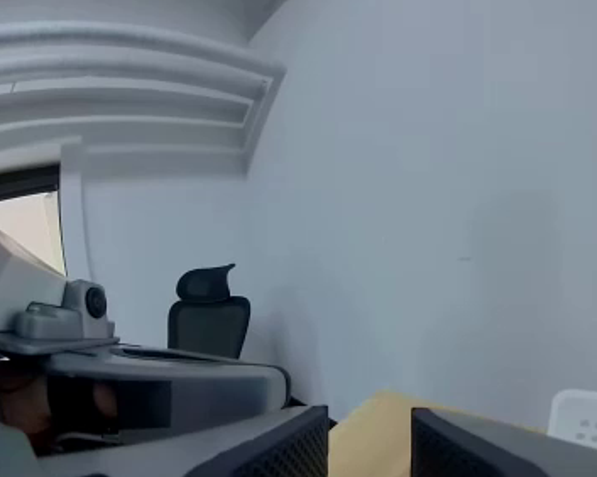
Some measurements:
<question>Going by depth from the camera, is pixel column 443, row 137 the nearer one relative to pixel column 163, row 234? Yes or no?</question>
<answer>yes</answer>
<question>I want to know how far pixel column 185, row 340 is from the camera.</question>
<answer>42.6 inches</answer>
<question>Could you estimate how far pixel column 146, row 318 is from the camera?</question>
<answer>51.2 inches</answer>
<question>Can you tell how far pixel column 288, row 269 is from the camera?</question>
<answer>53.5 inches</answer>
